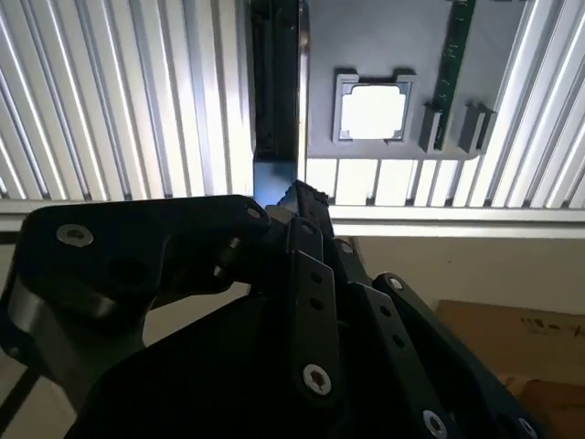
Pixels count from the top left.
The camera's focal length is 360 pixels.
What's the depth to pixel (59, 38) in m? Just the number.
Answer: 0.277
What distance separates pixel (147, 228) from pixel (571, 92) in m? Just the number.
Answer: 0.361
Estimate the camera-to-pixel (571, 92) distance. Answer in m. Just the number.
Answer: 0.300
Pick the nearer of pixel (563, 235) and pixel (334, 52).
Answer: pixel (334, 52)
